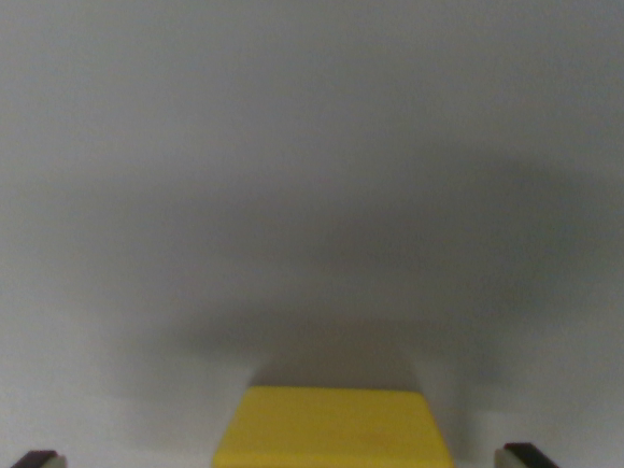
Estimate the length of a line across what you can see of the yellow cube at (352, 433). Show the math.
Actual size: about 4.5 cm
Edges: (225, 433), (440, 433)
Size in pixels = 440 - 225 = 215 px
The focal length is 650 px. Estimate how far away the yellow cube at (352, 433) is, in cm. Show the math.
Distance from the camera = focal length * actual size / size in pixels = 650 * 4.5 / 215 = 13.6 cm
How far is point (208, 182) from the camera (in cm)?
16.3
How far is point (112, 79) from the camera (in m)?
0.164
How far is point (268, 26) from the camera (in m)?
0.161
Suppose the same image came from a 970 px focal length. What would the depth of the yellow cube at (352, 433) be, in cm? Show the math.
Distance from the camera = focal length * actual size / size in pixels = 970 * 4.5 / 215 = 20.3 cm
